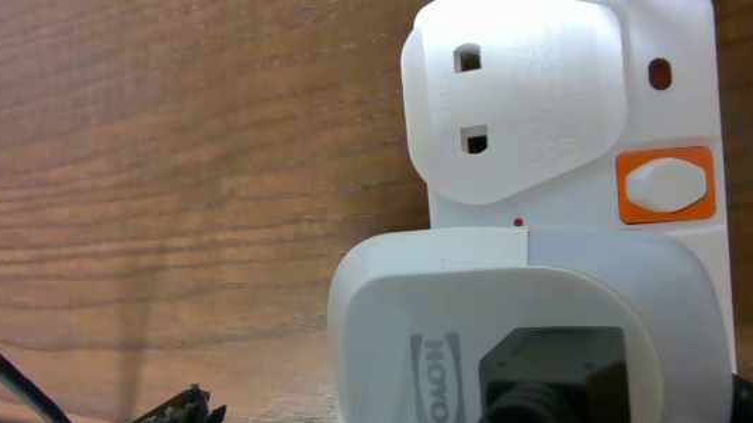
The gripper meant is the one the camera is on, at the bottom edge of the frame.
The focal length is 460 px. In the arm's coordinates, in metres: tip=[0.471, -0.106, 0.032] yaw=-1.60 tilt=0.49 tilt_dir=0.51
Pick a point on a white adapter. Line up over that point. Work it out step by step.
White adapter: at (436, 293)
Where the gripper would land: (423, 418)
Offset right in the image ≈ 0.007 m
Offset up in the image ≈ 0.027 m
Image right, in the arm's axes = (cos(yaw), sin(yaw)) = (cos(-1.60), sin(-1.60)) = (-0.029, -1.000)
Image up, in the arm's axes = (-sin(yaw), cos(yaw)) = (1.000, -0.029)
Move = offset right × image right + offset up × image up = 0.007 × (-0.029, -1.000) + 0.027 × (1.000, -0.029) = (0.027, -0.008) m
Target = tip + move = (0.471, -0.106) + (0.027, -0.008) = (0.498, -0.114) m
Length of the move = √(0.027² + (-0.008)²) = 0.028 m
Lined up before the move (within 0.02 m)? 0.028 ≥ 0.02, so no
